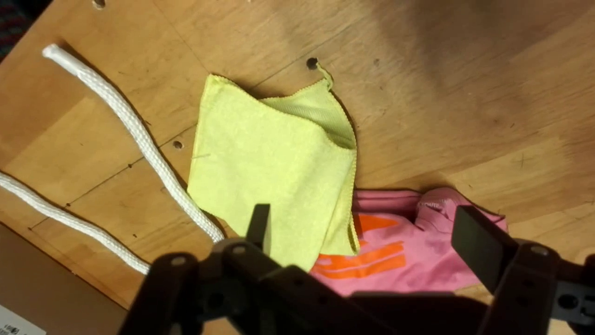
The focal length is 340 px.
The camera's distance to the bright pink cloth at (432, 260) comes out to 31.7 cm.
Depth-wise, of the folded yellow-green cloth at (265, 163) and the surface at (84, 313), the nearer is the folded yellow-green cloth at (265, 163).
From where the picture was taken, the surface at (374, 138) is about 29.5 cm away.
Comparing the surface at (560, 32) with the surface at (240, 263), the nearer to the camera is the surface at (240, 263).
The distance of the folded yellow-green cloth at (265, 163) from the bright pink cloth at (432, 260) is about 17.9 cm.
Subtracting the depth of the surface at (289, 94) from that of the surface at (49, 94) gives 4.8 cm.
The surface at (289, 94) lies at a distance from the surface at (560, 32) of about 19.3 cm.
